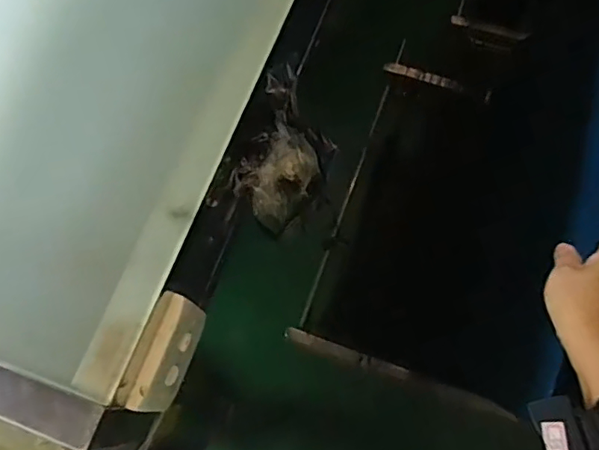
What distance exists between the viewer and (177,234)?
397mm

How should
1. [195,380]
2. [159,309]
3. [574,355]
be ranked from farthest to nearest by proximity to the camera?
[195,380] → [574,355] → [159,309]

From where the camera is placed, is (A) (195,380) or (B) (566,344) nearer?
(B) (566,344)

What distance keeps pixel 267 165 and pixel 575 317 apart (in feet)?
0.922

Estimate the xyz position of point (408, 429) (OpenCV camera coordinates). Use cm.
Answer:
(20.3, 37.9, 104.2)

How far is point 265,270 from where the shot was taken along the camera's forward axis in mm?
1034

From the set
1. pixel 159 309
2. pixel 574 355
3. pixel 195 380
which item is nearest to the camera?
pixel 159 309

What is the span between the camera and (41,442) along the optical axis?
14.08 inches

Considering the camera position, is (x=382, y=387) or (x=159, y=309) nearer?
(x=159, y=309)

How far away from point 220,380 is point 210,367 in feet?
0.101

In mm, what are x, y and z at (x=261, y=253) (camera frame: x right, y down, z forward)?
(-69, 51, 1030)

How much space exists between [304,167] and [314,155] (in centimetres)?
1.3

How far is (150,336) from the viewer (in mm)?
408

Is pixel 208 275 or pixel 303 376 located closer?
pixel 208 275

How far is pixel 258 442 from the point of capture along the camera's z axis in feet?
3.284

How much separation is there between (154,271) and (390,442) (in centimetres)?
79.7

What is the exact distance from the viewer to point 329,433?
104.0 cm

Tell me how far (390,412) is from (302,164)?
72.6 cm

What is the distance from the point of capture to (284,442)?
1019mm

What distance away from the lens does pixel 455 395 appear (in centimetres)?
102.7

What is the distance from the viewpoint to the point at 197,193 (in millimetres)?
404

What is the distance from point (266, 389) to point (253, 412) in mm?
45

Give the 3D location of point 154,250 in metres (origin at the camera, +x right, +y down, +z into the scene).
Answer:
(-0.101, 0.018, 0.394)
